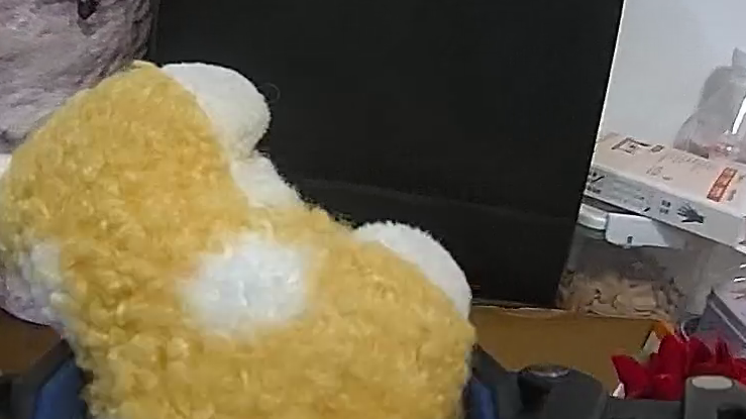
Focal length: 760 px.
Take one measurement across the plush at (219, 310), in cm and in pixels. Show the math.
Real size ≈ 6.2 cm
Endpoints: (73, 350), (443, 249)
Size in pixels = √((443 − 73)² + (350 − 249)²) = 384 px
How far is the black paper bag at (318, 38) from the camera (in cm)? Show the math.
Real size ≈ 24.8 cm
Endpoints: (158, 10), (605, 88)
Size in pixels = √((605 − 158)² + (88 − 10)²) = 454 px
Depth = focal length × real size ÷ size in pixels = 760 × 24.8 ÷ 454 = 41.5 cm
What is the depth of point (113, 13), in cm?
41.1
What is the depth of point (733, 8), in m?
0.474
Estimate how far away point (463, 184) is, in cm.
41.6
